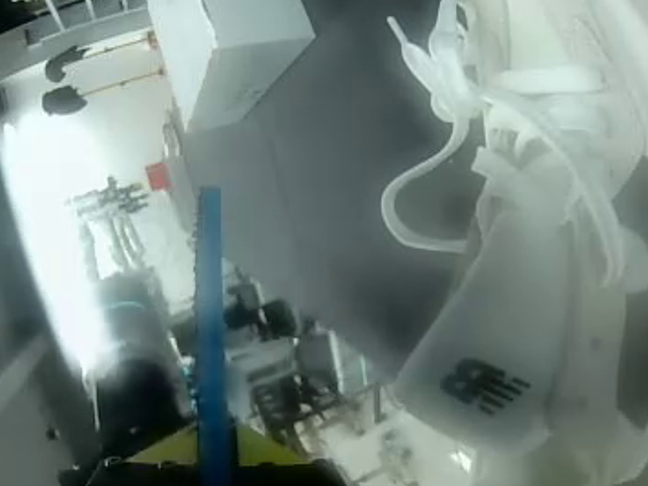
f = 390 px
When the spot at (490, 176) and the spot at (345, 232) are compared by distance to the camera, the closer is the spot at (490, 176).
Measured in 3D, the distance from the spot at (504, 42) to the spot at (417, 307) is 27 cm.
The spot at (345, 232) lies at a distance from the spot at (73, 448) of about 531 cm.
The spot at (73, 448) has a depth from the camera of 373 cm.
